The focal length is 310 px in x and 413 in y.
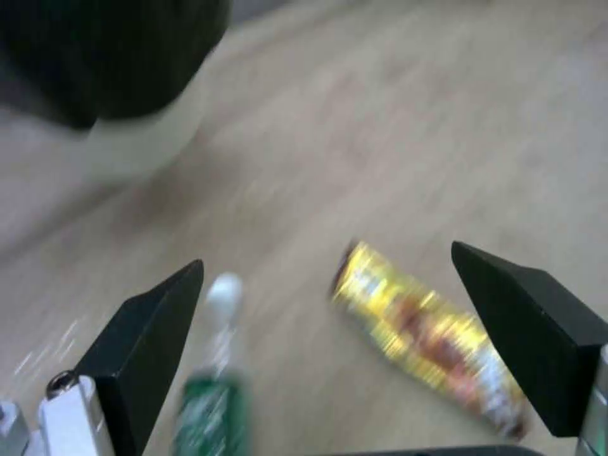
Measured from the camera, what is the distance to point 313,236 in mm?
414

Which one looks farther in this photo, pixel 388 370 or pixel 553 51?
pixel 553 51

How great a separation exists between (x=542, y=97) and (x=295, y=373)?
63.3cm

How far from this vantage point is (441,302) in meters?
0.337

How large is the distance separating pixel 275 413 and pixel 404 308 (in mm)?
153

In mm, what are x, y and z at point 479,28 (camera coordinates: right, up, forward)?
(458, 382, 806)

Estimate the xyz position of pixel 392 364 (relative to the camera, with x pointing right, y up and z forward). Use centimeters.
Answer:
(9.0, -10.6, 31.3)

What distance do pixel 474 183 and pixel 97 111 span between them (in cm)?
47.5

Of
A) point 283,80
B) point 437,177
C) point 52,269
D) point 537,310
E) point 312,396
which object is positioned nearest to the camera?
point 537,310

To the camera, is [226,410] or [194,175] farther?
[194,175]

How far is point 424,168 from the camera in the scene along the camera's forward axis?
1.608ft

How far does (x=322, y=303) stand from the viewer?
35.7cm

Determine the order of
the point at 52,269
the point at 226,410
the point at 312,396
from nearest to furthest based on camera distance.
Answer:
the point at 226,410
the point at 312,396
the point at 52,269

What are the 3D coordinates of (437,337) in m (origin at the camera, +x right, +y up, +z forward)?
(0.135, -0.085, 0.314)

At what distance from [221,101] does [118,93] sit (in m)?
0.396

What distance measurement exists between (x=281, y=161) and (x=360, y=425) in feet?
1.066

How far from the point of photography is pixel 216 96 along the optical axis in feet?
2.121

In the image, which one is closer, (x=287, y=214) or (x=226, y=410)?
(x=226, y=410)

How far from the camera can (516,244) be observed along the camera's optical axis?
39.9 cm

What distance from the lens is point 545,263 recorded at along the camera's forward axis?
380 millimetres

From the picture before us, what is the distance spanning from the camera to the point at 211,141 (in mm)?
550

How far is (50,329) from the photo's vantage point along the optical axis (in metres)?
0.346

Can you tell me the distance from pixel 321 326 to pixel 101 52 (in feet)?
0.883
